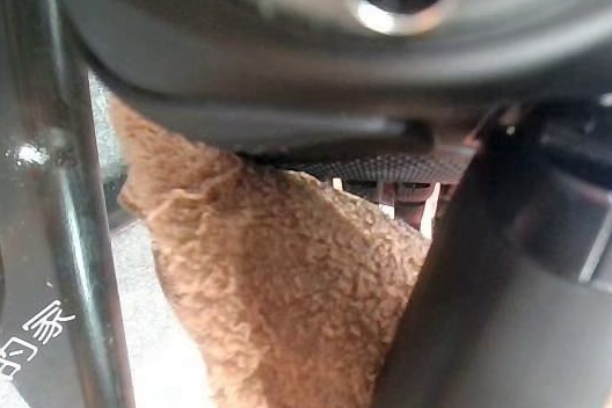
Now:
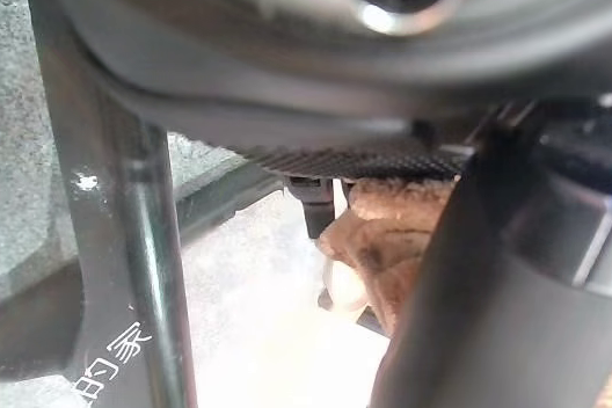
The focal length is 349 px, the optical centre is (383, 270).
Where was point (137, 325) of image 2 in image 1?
[57, 303]
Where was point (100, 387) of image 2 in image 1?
[16, 368]
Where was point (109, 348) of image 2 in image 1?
[25, 327]
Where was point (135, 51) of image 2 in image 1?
on the gripper
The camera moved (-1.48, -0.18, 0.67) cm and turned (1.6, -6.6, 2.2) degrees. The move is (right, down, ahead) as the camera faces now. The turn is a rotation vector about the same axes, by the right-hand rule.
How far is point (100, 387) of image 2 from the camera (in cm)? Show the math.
Same point in image 1: (16, 368)
Lens distortion: small
Without the rotation = (16, 368) rotated by (-1.6, 6.6, -2.2) degrees = (93, 380)
Parallax in x = 93 − 100 = -7 px, too small to triangulate
Estimated depth ≈ 24.1 cm
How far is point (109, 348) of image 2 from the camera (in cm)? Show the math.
Same point in image 1: (25, 327)
Lens distortion: small
Without the rotation = (25, 327) rotated by (-1.6, 6.6, -2.2) degrees = (100, 343)
Parallax in x = 100 − 109 = -9 px, too small to triangulate
Estimated depth ≈ 23.7 cm
